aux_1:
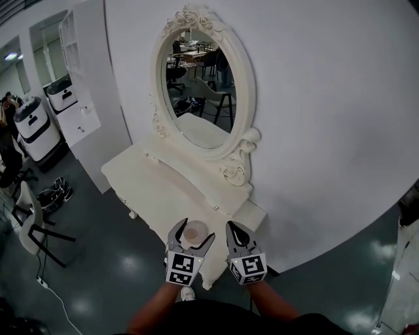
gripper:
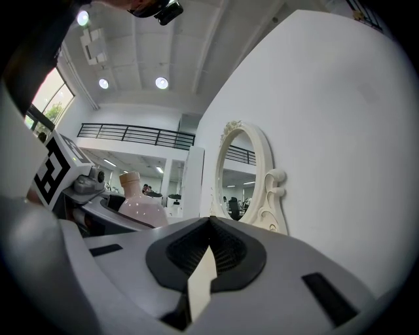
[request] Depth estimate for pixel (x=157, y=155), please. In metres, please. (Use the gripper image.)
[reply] About 3.23 meters.
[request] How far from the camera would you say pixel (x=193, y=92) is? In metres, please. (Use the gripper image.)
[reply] Roughly 4.12 meters.
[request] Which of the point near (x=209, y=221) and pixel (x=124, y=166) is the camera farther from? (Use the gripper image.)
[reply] That would be pixel (x=124, y=166).
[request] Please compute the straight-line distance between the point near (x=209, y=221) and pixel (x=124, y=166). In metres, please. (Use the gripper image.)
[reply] Roughly 6.48 meters.
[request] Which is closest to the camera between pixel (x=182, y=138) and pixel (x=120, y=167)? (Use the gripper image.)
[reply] The closer one is pixel (x=182, y=138).
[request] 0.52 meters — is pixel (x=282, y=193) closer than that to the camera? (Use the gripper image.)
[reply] Yes
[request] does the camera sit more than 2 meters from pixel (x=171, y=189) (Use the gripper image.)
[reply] Yes
